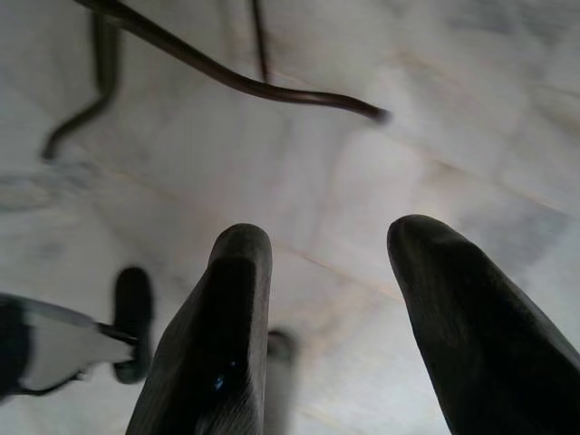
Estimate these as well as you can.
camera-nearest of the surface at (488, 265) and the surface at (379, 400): the surface at (488, 265)
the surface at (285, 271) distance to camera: 644 mm
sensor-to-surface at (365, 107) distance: 633 mm
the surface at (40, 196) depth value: 707 mm
